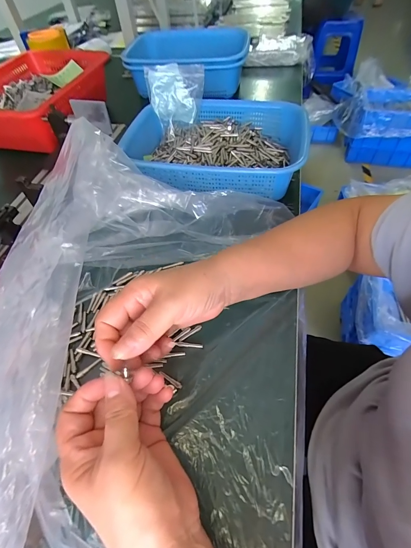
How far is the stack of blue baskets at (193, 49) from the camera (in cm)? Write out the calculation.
Endpoints: (120, 56), (246, 56)
Actual size ≈ 31.6 cm
Size in pixels = 246 - 120 = 126 px
Focal length ≈ 280 px
Distance = focal length × actual size / size in pixels = 280 × 31.6 / 126 = 70.2 cm
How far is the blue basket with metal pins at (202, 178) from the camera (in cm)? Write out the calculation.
Endpoints: (119, 142), (308, 153)
Actual size ≈ 31.3 cm
Size in pixels = √((308 - 119)² + (153 - 142)²) = 189 px
Distance = focal length × actual size / size in pixels = 280 × 31.3 / 189 = 46.4 cm
